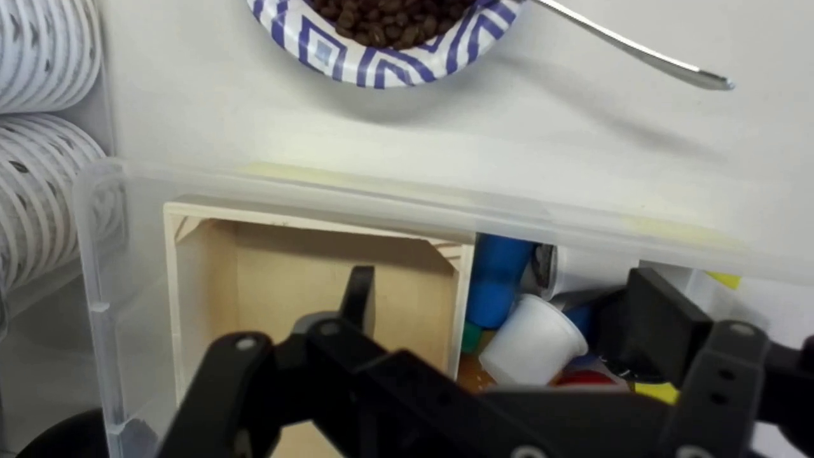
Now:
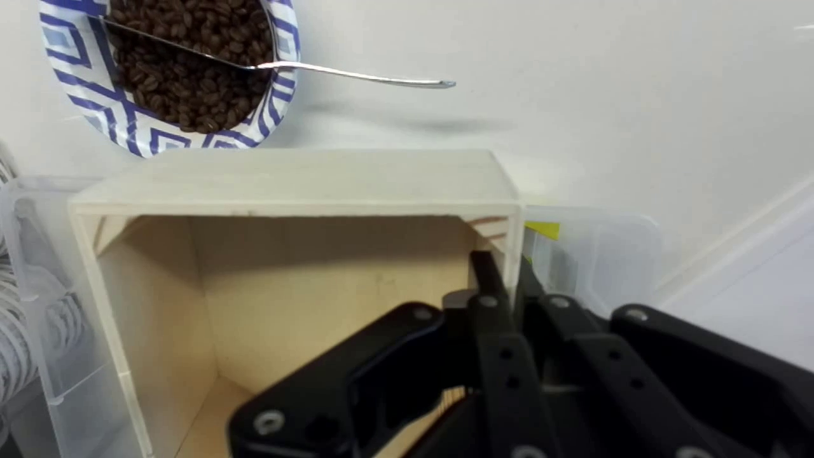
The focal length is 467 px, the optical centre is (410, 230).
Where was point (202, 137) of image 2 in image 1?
[361, 49]
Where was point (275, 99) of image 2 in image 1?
[482, 30]
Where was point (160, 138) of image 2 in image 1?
[312, 34]
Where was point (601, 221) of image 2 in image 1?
[774, 302]
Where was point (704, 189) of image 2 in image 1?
out of view
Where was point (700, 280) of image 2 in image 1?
out of view
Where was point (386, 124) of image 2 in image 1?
[579, 109]
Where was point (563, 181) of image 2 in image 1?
[754, 244]
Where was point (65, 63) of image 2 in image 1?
out of view
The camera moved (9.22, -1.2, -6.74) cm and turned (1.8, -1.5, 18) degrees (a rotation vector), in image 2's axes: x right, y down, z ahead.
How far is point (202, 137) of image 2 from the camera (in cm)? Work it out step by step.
Same point in image 1: (361, 49)
Lens distortion: small
Without the rotation = (361, 49) rotated by (-1.8, 1.5, -18) degrees = (323, 88)
Shift in x = 323 − 202 = 121 px
Pixels from centre = 323 − 410 = -87 px
Depth = (focal length × move right − pixels from centre × move ahead) / shift = (467 × 9.22 − (-87) × (-6.74)) / 121 = (4305.74 − 586.38) / 121 = 3719.36 / 121 = 30.7 cm
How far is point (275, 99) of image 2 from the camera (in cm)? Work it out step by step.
Same point in image 1: (482, 30)
Lens distortion: small
Without the rotation = (482, 30) rotated by (-1.8, 1.5, -18) degrees = (431, 32)
Shift in x = 431 − 275 = 156 px
Pixels from centre = 431 − 410 = 21 px
Depth = (focal length × move right − pixels from centre × move ahead) / shift = (467 × 9.22 − 21 × (-6.74)) / 156 = (4305.74 − (-141.54)) / 156 = 4447.28 / 156 = 28.5 cm
